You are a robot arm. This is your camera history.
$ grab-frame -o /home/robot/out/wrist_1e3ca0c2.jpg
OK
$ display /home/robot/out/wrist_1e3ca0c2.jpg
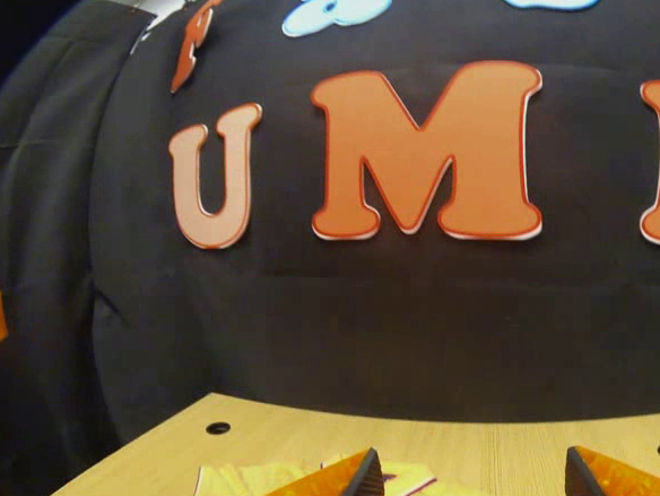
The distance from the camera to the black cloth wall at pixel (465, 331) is 53.1 centimeters.
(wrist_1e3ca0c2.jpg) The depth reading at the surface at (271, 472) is 45.3 centimeters.
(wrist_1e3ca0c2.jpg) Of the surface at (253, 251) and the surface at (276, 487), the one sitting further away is the surface at (253, 251).
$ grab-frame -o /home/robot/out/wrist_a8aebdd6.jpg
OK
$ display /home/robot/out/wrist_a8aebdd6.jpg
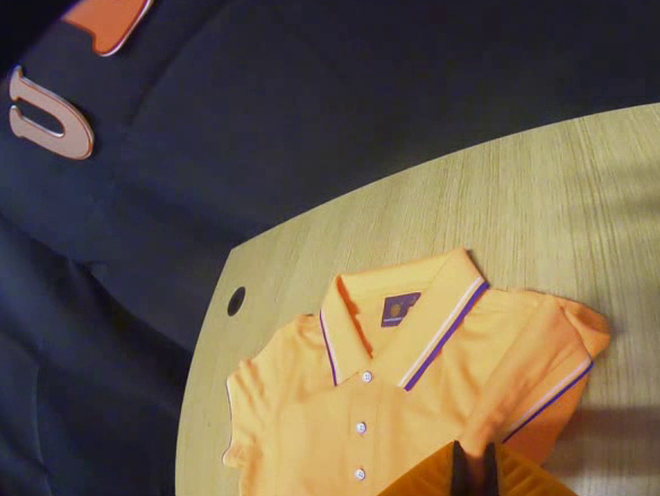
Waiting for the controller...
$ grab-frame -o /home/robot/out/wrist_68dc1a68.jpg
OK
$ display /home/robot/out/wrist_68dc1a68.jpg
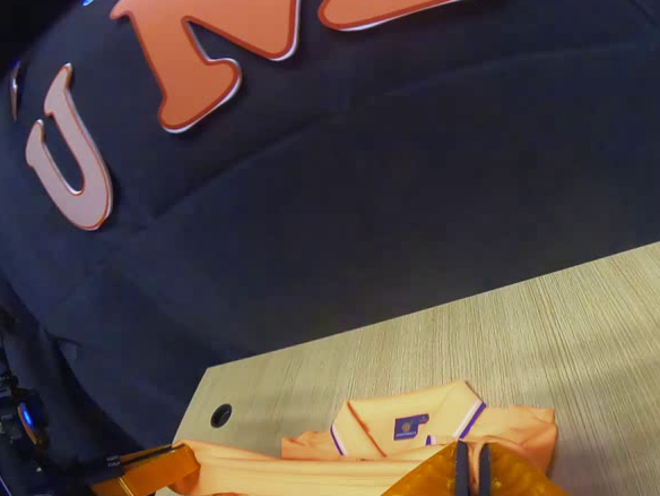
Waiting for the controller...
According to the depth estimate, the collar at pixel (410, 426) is 32.2 centimeters from the camera.
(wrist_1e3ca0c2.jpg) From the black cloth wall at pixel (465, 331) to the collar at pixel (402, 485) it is 29.0 centimeters.
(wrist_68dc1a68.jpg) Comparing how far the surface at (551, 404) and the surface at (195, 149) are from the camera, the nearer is the surface at (551, 404).
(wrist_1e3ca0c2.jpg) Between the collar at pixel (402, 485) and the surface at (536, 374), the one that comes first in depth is the collar at pixel (402, 485).
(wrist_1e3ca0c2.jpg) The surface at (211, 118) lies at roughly 70.8 centimeters from the camera.
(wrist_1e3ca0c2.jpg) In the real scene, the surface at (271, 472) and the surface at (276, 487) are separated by 3.7 centimeters, point to point.
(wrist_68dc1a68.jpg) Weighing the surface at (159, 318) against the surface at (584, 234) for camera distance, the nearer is the surface at (584, 234).
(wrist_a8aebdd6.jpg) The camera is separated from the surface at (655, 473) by 8.8 centimeters.
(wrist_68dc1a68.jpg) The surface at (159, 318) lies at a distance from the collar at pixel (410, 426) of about 48.9 centimeters.
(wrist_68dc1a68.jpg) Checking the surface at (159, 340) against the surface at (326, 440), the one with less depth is the surface at (326, 440).
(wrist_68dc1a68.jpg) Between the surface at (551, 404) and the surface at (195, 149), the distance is 46.8 centimeters.
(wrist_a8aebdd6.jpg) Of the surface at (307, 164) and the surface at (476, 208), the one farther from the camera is the surface at (307, 164).
